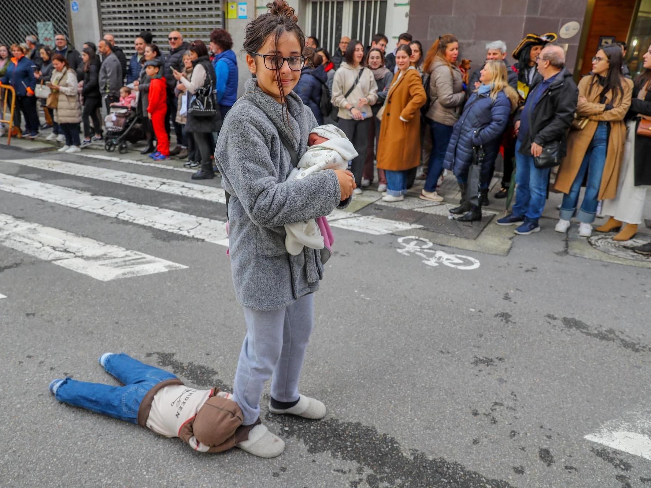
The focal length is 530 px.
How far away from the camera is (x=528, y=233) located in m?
6.02

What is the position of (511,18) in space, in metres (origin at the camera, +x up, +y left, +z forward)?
(3.65, -3.01, 8.60)

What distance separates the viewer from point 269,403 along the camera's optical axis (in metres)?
2.82

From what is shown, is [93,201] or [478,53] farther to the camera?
[478,53]

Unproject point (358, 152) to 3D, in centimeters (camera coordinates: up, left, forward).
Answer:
(134, -48, 770)

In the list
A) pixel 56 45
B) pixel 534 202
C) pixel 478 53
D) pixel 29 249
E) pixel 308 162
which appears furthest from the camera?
pixel 56 45

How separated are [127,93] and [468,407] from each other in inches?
361

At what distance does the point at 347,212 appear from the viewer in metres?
6.72

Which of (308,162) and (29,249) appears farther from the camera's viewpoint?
(29,249)

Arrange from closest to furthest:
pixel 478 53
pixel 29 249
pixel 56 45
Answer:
pixel 29 249
pixel 478 53
pixel 56 45

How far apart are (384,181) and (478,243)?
8.19ft

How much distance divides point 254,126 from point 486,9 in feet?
26.6

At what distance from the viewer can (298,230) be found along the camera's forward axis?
6.77 feet

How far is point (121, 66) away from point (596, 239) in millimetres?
9225

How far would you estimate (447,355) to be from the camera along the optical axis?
11.3 feet

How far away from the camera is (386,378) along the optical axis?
3.18 meters

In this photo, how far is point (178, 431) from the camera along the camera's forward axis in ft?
8.17

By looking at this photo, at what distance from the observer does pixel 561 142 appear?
5790 millimetres

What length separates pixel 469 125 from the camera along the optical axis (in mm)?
6116

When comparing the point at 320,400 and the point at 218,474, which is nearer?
the point at 218,474

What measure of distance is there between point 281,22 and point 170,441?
199cm

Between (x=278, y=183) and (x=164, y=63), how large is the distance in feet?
27.5

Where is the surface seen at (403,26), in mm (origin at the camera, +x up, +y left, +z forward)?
(4041, -1453, 9819)
